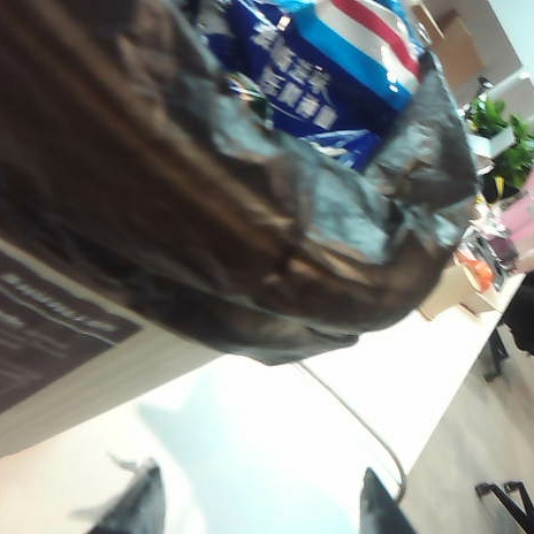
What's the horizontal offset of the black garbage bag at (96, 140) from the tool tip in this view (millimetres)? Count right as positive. -27
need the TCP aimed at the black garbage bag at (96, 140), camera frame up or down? up
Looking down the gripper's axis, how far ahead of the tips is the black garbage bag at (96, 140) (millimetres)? 24
